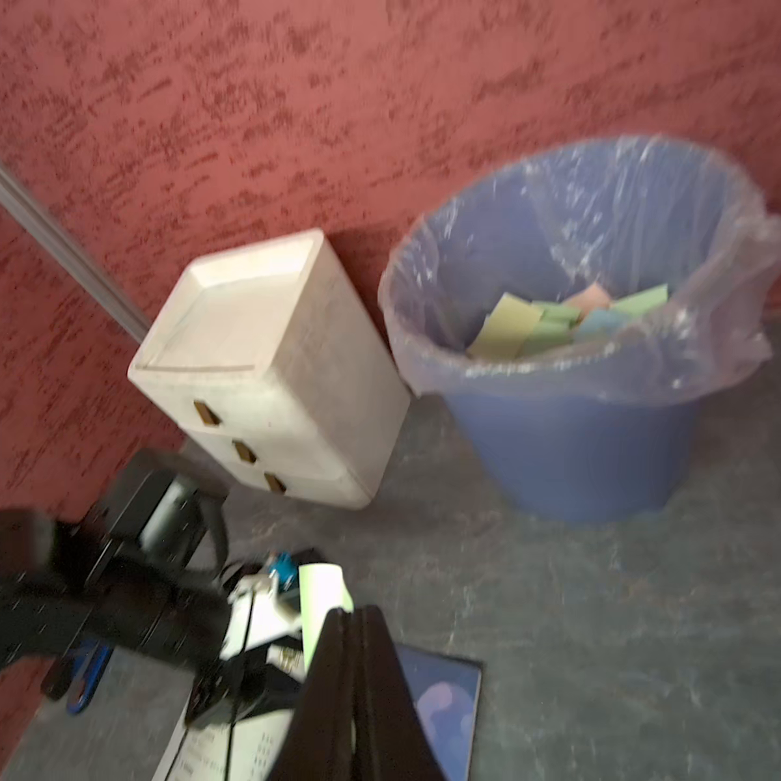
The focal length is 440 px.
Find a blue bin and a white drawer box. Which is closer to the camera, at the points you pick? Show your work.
Blue bin: at (631, 213), depth ≈ 38.0 cm
White drawer box: at (262, 362), depth ≈ 44.7 cm
Compare the depths: 38.0 < 44.7
Answer: blue bin
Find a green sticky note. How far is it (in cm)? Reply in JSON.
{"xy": [514, 315], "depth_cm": 46.1}
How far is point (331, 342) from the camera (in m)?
0.524
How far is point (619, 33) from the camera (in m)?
0.382
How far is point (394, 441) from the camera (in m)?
0.634
